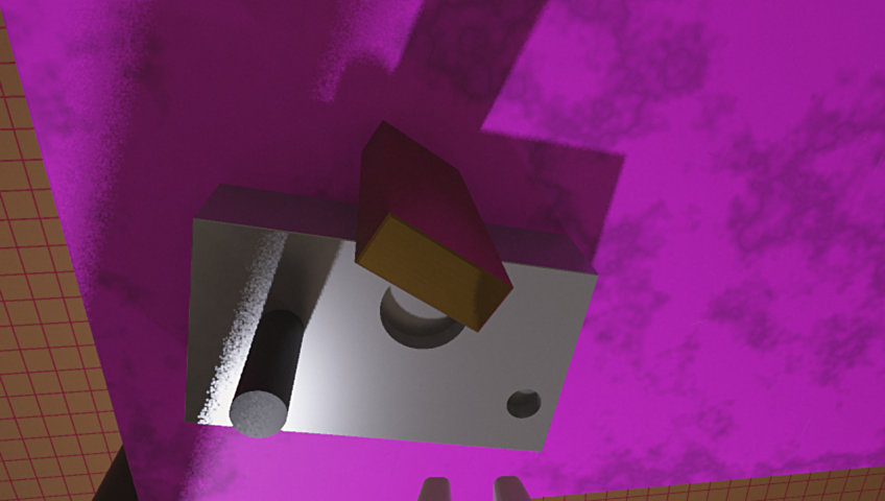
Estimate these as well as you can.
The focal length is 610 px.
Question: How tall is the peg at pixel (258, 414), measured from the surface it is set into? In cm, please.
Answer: roughly 6.1 cm

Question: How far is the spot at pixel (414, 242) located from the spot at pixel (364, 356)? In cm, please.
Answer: roughly 12.6 cm

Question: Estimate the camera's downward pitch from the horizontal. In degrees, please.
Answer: roughly 66°

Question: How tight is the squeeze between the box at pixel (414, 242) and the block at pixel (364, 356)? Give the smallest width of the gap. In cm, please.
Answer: roughly 0.9 cm

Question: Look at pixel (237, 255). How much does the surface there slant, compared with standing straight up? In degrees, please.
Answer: roughly 90°

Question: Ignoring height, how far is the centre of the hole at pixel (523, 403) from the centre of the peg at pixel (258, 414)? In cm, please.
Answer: roughly 12.6 cm

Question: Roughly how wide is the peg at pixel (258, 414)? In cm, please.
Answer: roughly 2.1 cm

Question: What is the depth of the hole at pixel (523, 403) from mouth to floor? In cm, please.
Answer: roughly 1.0 cm

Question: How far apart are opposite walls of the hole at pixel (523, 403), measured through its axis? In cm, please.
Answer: roughly 1.8 cm

